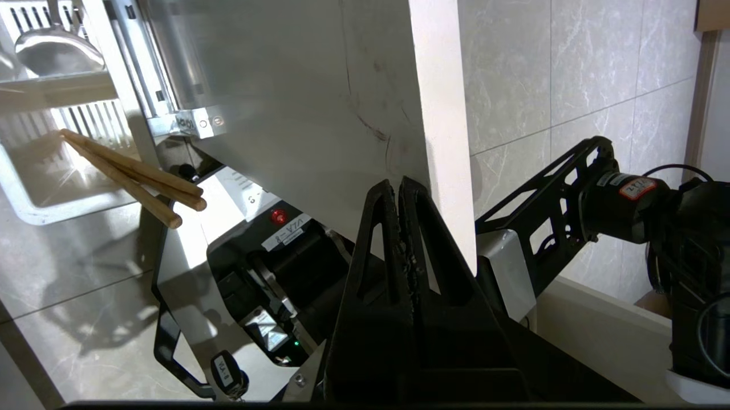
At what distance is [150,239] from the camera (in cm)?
81.3
